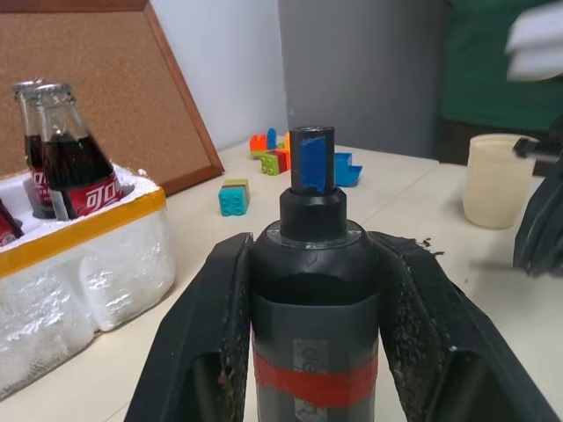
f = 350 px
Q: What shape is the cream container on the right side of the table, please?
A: Roughly cylindrical
Q: Give me the depth of the point at (84,45). Use a full sentence.
A: The camera's distance to the point at (84,45) comes out to 47.3 centimeters.
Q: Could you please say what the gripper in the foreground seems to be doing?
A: Holding a dark cylindrical object
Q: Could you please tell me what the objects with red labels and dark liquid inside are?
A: Glass cola bottles
